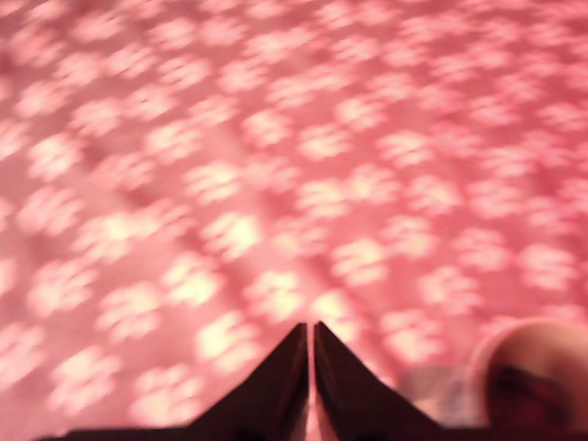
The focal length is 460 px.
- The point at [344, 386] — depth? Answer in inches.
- It's 3.5 in away.
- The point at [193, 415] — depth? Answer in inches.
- It's 9.4 in away.
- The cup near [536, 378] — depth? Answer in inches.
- It's 9.4 in away.
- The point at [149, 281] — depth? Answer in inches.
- It's 10.8 in away.
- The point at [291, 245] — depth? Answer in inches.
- It's 11.7 in away.
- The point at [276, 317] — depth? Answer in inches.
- It's 10.7 in away.
